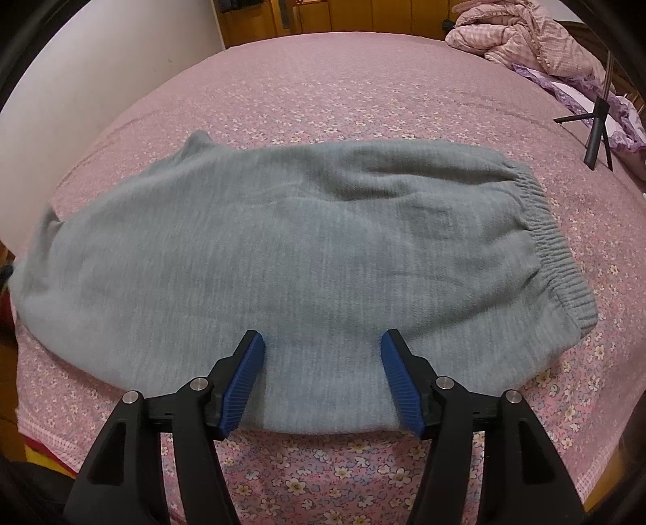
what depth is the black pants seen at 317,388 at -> Not in the image.
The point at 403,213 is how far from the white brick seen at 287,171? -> Not in this picture.
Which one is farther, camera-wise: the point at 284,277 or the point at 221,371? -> The point at 284,277.
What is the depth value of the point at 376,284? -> 11.6 cm.
